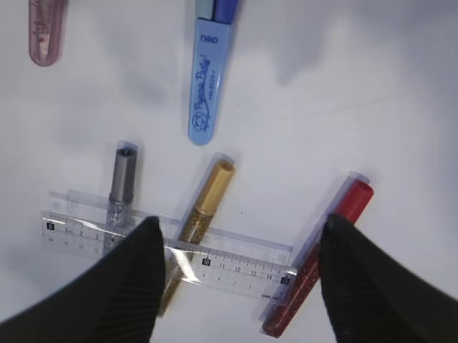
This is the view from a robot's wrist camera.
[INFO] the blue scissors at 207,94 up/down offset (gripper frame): up 1.8 cm
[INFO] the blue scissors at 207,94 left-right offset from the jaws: left 1.5 cm
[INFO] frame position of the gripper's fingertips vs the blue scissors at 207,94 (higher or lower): lower
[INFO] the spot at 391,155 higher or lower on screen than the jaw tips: higher
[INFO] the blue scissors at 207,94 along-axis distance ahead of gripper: 9.1 cm
